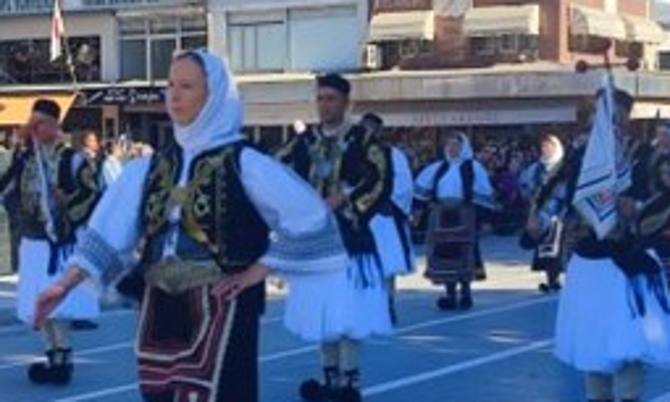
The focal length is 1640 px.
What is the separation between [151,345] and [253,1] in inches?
1597

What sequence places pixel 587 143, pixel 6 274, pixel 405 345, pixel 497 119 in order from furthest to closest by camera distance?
pixel 497 119 → pixel 6 274 → pixel 405 345 → pixel 587 143

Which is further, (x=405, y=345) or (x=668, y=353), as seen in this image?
(x=405, y=345)

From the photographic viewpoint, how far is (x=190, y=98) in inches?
240

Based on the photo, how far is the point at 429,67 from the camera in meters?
43.4

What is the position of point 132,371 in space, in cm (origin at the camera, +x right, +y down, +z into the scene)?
(-154, 131, 1248)

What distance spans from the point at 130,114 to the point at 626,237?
38285mm

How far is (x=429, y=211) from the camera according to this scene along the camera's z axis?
19.6 meters

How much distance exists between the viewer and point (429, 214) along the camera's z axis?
19.6 metres

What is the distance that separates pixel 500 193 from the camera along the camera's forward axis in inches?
1301

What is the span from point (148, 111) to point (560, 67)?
12.0 m

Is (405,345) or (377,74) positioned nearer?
(405,345)

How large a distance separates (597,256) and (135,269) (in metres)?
4.08

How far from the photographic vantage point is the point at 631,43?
45.1 metres

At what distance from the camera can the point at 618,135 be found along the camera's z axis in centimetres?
962

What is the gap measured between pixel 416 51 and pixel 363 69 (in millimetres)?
1479

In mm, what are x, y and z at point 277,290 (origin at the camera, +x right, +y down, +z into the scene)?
(-714, 1106, 20377)

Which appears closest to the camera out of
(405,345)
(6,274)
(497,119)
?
(405,345)

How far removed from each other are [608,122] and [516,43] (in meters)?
33.6

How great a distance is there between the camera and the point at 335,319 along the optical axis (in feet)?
35.4

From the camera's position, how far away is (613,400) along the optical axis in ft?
32.6

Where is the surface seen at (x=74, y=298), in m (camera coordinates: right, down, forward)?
(-2.02, 0.75, 12.63)
